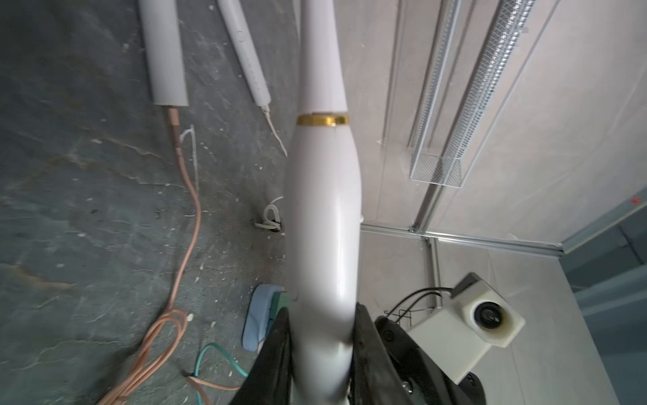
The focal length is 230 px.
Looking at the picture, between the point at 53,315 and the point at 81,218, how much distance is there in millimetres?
56

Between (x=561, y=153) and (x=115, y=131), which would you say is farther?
(x=561, y=153)

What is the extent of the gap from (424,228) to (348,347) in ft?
3.149

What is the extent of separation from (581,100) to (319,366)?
73.8 cm

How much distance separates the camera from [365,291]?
35.15 inches

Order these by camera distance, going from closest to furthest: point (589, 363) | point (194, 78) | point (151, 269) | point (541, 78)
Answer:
point (151, 269)
point (194, 78)
point (541, 78)
point (589, 363)

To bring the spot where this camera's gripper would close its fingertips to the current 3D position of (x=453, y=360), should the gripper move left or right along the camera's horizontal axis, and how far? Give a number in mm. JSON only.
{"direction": "right", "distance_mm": 100}

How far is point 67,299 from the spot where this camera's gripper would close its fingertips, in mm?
171

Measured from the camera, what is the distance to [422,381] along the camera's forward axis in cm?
14.3

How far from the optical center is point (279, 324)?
0.279 feet

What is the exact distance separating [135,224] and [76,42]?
0.118 metres

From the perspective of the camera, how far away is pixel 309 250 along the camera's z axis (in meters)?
0.069

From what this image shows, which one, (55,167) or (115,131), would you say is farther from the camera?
(115,131)

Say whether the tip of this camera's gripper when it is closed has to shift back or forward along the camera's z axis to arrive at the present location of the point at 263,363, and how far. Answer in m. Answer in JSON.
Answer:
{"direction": "back", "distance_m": 0.027}

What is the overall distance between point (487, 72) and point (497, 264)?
737 mm

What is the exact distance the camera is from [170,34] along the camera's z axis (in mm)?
174

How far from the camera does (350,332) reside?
0.077 meters

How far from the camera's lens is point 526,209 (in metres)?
0.768

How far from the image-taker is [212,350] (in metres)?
0.292

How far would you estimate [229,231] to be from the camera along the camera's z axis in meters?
0.308

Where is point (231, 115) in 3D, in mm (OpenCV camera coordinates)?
(-117, -94, 290)

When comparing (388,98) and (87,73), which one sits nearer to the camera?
(87,73)

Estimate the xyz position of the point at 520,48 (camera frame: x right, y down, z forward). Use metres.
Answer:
(0.390, -0.268, 0.445)

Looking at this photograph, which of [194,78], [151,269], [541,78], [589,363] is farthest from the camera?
[589,363]

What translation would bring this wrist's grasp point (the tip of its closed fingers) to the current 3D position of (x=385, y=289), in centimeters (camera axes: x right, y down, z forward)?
(24.6, 30.1, 79.4)

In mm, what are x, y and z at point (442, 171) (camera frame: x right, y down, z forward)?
(325, -55, 612)

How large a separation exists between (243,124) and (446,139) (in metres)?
0.561
